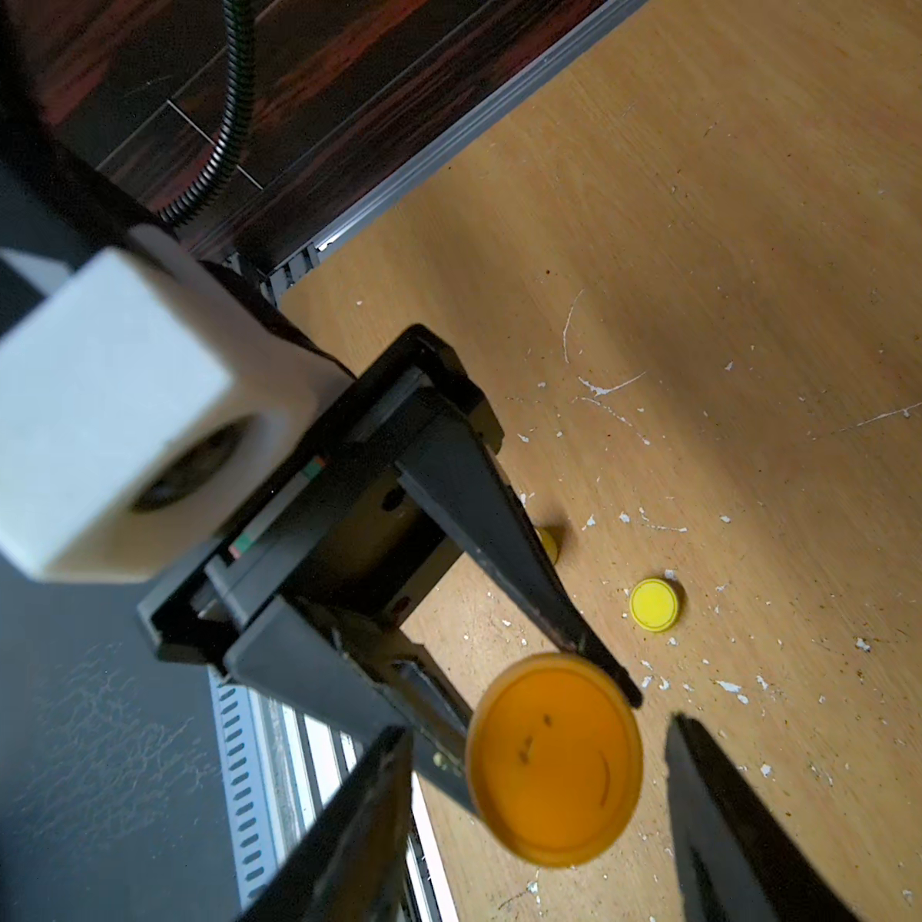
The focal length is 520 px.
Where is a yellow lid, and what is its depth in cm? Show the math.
Location: (555, 757)
Opposite edges: (465, 760), (642, 760)
Size in the image = 642 - 465 = 177 px
True size ≈ 3.2 cm
Distance from the camera = focal length * true size / size in the image = 520 * 3.2 / 177 = 9.4 cm
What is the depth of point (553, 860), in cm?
9.0
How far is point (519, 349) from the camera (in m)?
0.455
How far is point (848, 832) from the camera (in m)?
0.288
